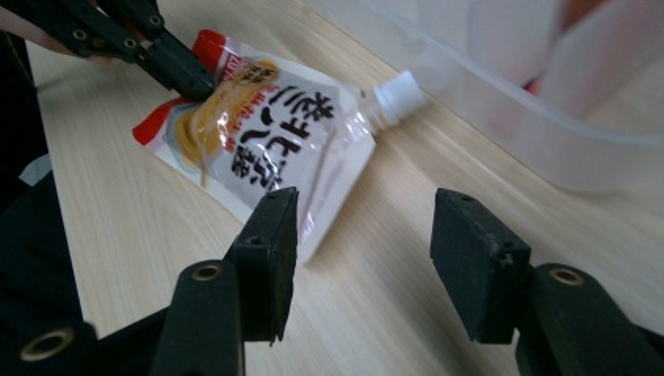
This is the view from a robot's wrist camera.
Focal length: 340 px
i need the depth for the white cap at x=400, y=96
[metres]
roughly 0.154 metres

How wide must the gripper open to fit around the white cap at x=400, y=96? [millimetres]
roughly 18 millimetres

